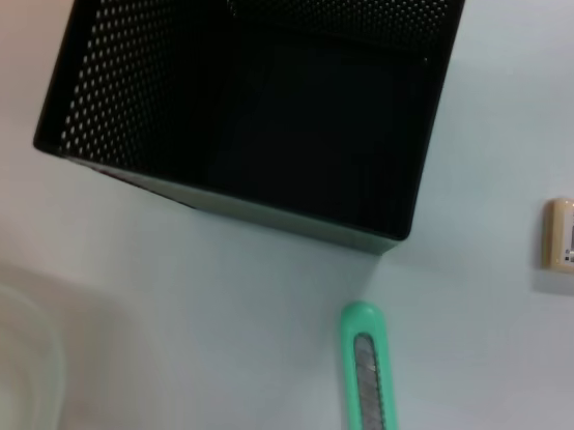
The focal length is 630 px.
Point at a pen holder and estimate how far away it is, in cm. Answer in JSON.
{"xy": [255, 88], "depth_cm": 23.2}
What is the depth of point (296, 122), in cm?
22.8
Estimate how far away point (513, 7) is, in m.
0.225
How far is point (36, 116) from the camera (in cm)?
24.6
